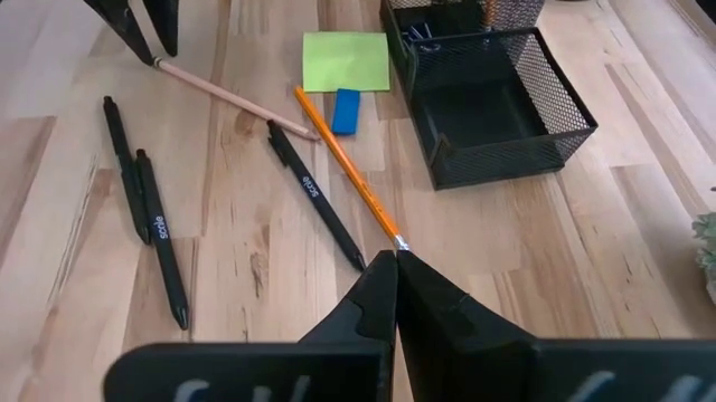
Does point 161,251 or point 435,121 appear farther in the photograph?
point 435,121

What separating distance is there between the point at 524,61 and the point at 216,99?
0.26 m

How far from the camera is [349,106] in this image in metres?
0.30

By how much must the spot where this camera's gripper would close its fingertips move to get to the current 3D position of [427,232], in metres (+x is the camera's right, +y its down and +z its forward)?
(0.035, 0.003, 0.148)

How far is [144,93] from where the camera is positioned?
1.016 feet

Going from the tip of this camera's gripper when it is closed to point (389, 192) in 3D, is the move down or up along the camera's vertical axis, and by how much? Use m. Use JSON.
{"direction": "up", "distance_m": 0.026}

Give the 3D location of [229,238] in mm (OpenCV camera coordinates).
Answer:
(-93, 25, 252)

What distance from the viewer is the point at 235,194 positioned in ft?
0.88

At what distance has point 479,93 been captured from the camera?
1.038 feet

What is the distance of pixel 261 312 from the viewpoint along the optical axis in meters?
0.23

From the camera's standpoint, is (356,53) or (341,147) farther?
(356,53)

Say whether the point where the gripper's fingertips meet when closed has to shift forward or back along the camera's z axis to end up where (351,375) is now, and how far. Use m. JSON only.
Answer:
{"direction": "back", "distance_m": 0.074}

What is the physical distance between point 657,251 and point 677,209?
4.4 centimetres

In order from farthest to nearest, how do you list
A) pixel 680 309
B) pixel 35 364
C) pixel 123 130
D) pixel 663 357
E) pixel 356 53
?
pixel 356 53
pixel 123 130
pixel 680 309
pixel 35 364
pixel 663 357

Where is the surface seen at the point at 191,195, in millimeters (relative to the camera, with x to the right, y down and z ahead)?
(-126, -5, 266)

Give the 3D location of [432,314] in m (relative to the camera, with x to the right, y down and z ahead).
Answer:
(0.013, 0.021, 0.067)

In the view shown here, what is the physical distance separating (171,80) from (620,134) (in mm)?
388

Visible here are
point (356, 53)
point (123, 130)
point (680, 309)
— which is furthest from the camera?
point (356, 53)

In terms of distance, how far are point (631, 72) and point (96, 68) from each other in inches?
19.28

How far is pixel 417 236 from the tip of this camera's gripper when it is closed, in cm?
15.0

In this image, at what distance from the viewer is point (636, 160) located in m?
0.29

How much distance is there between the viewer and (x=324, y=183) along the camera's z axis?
0.898ft

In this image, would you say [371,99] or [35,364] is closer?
[35,364]

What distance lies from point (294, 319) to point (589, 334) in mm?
186

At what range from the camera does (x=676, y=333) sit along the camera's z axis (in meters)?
0.23

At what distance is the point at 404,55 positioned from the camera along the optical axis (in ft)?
0.96

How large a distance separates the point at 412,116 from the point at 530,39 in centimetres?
11.1
